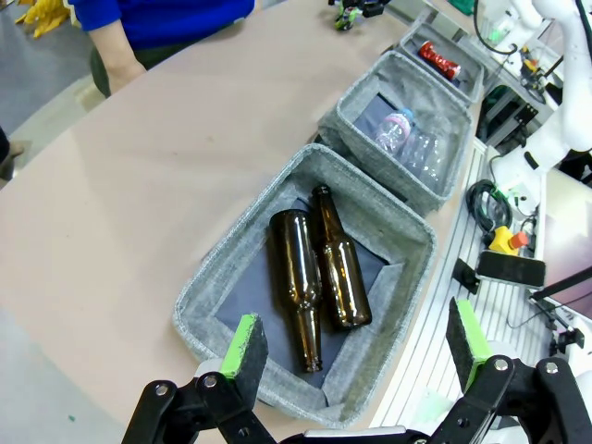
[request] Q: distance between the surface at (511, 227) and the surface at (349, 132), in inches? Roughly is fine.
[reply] 27 inches.
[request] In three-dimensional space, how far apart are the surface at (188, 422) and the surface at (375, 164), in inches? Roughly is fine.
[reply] 17 inches.
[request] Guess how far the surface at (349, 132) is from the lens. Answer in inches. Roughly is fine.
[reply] 18 inches.
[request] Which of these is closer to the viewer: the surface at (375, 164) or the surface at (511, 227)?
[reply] The surface at (375, 164).
